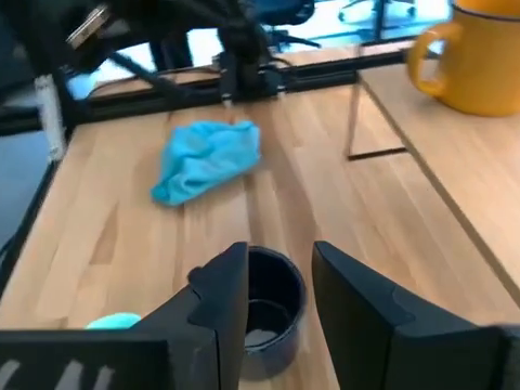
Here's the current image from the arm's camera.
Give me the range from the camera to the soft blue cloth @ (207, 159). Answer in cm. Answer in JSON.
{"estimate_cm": 53.2}
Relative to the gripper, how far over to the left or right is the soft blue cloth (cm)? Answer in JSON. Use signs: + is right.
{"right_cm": -7.7}
